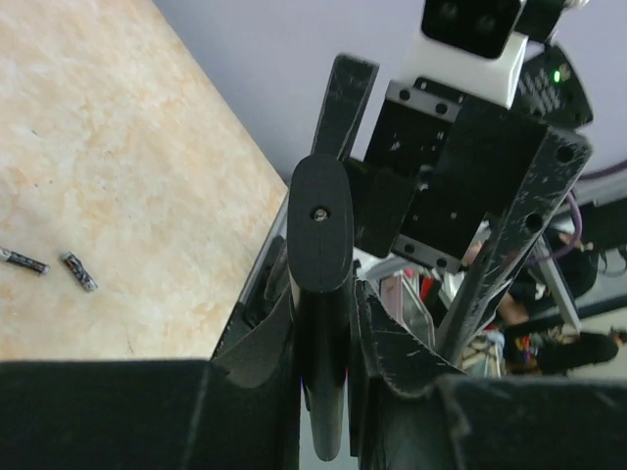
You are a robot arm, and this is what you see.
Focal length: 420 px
Out of point (128,216) and point (272,139), closest to the camera is point (128,216).
Between point (143,321) and point (267,297), the one that lies farther from the camera is point (267,297).
When point (276,109) and point (569,98) are compared by camera distance, the farther is point (276,109).
